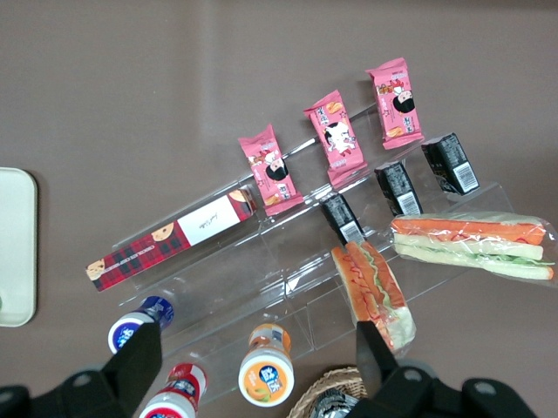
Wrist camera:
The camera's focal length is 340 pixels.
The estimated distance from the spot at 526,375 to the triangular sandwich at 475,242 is 41.0 centimeters.
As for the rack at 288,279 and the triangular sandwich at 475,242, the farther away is the rack.
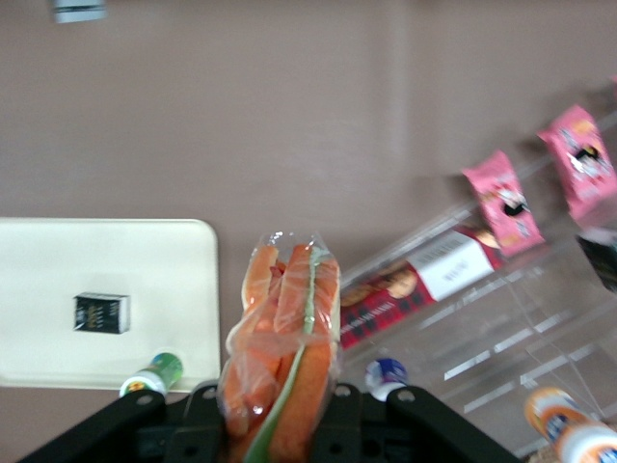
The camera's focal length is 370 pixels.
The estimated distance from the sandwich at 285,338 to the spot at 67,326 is 60.8 centimeters.
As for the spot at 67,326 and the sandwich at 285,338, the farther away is the spot at 67,326.
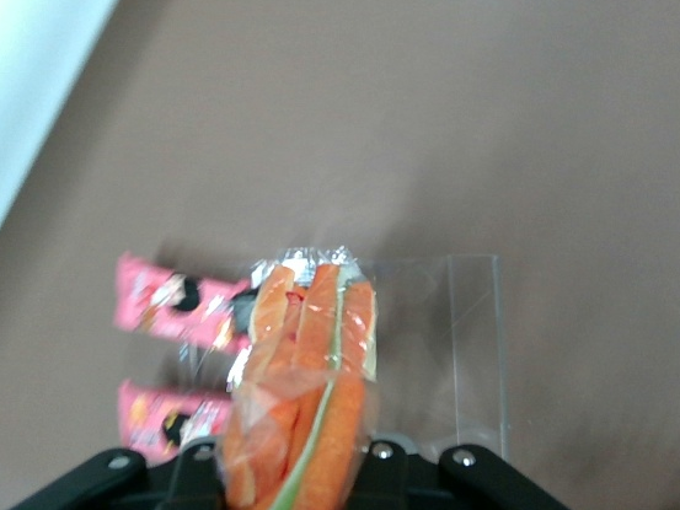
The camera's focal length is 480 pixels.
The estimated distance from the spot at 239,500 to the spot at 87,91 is 47.1 centimeters.
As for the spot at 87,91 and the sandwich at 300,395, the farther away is the spot at 87,91.
